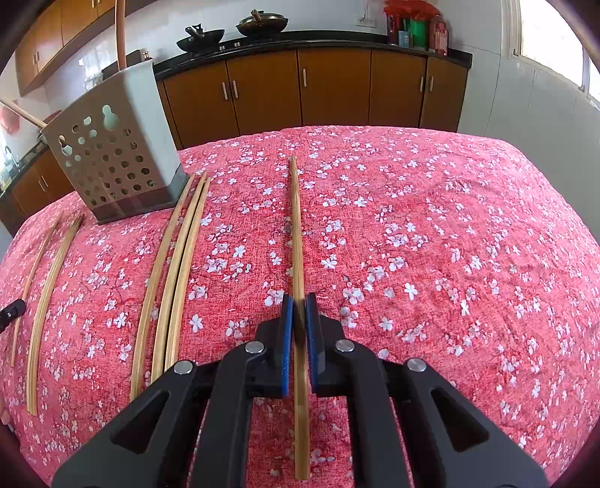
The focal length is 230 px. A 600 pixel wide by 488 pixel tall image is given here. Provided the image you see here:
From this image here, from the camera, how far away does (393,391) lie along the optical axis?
0.064 metres

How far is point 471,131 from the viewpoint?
1.168 m

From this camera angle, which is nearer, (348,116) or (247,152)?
(247,152)

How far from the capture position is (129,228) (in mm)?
192

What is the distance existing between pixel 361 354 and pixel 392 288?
71 millimetres

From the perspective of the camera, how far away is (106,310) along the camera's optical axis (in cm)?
12.9

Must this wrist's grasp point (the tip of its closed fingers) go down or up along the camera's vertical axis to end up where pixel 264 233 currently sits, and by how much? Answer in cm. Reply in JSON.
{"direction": "up", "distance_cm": 4.4}

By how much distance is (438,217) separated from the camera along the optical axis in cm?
17.5

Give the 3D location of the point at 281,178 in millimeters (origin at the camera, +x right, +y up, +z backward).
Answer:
(-17, 64, -220)

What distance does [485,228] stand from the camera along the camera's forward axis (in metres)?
0.162

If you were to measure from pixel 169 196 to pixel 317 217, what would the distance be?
0.148 metres

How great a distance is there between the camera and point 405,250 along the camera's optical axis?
0.152 meters

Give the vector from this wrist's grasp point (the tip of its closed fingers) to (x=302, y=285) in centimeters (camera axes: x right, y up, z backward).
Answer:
(0.1, 1.2, -0.9)

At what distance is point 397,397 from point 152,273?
0.171 m

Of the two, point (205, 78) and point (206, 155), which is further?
point (205, 78)

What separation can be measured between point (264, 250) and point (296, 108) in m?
1.303

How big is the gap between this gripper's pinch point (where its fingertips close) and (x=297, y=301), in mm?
4

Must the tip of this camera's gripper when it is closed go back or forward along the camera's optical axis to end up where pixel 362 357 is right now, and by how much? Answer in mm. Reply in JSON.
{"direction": "back", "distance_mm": 58}

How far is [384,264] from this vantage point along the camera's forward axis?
145mm

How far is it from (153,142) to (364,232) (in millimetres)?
196

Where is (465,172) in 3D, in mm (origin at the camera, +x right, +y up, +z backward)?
(209, 90, -227)

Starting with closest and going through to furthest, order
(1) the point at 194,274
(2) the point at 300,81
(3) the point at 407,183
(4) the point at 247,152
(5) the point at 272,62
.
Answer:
(1) the point at 194,274 → (3) the point at 407,183 → (4) the point at 247,152 → (5) the point at 272,62 → (2) the point at 300,81

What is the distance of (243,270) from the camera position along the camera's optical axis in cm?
15.1

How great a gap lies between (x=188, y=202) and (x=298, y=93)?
4.025ft

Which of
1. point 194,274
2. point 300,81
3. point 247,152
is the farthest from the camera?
point 300,81

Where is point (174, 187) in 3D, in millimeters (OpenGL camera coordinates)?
(-126, 57, -204)

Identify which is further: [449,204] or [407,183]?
[407,183]
